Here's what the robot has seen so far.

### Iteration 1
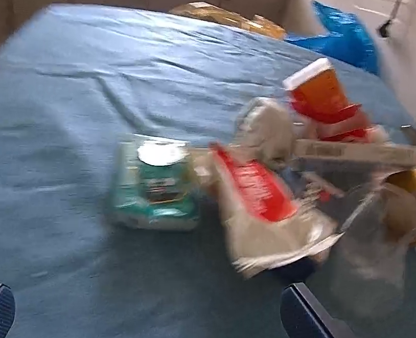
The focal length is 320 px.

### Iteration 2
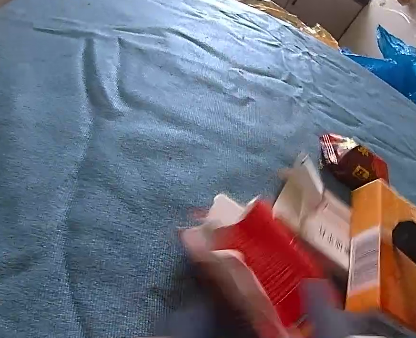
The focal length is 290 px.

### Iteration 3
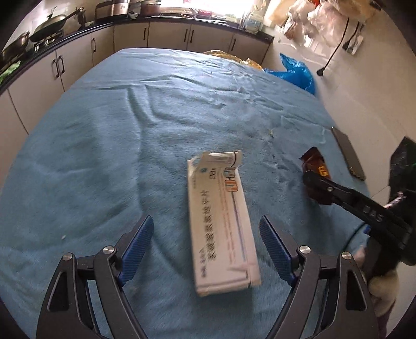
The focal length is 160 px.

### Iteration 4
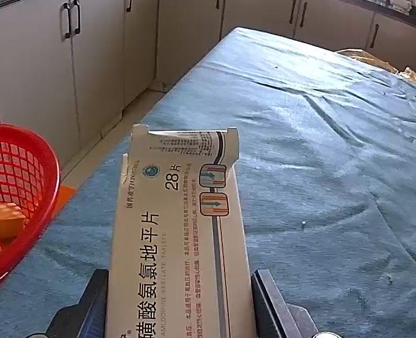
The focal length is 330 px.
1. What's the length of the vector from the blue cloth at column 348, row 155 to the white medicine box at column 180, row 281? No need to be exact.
262mm
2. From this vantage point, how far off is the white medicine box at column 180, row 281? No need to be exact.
110mm
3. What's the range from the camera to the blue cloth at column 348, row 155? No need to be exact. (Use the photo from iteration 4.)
317mm
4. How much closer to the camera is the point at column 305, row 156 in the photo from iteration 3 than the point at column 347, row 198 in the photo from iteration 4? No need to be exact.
96mm
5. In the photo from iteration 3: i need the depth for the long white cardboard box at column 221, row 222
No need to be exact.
121mm
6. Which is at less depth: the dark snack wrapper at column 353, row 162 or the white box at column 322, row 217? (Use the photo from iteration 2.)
The white box
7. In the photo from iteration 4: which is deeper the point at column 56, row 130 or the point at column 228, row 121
The point at column 56, row 130
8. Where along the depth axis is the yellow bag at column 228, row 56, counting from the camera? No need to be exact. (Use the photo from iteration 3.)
712mm
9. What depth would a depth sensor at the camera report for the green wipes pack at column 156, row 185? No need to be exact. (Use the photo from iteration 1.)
205mm
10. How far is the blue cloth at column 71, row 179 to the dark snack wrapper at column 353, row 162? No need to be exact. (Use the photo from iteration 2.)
195mm
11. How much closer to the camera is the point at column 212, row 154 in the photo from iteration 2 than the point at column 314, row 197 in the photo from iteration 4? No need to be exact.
64mm
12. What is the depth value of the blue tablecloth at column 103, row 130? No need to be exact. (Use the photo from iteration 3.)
158mm
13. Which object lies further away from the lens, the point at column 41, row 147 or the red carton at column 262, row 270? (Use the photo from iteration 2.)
The point at column 41, row 147
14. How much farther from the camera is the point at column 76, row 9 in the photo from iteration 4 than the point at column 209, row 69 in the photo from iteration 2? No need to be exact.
737mm
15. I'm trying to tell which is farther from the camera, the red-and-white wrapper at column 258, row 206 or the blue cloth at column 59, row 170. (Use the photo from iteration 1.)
The blue cloth
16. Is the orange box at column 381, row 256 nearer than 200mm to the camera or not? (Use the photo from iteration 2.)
Yes
